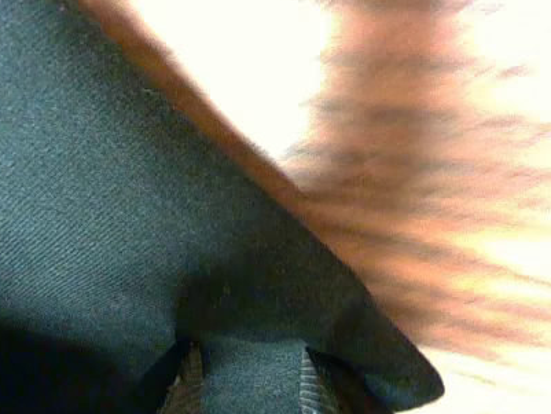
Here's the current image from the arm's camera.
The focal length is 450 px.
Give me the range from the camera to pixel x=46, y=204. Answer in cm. About 8.6 centimetres.
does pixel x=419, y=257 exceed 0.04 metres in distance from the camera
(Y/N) Y.
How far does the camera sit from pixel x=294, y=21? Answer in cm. About 7.3 centimetres.
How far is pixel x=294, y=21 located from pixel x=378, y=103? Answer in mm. About 20 millimetres.
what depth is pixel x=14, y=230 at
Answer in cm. About 8.8 centimetres.
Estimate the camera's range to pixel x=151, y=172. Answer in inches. About 3.3 inches.
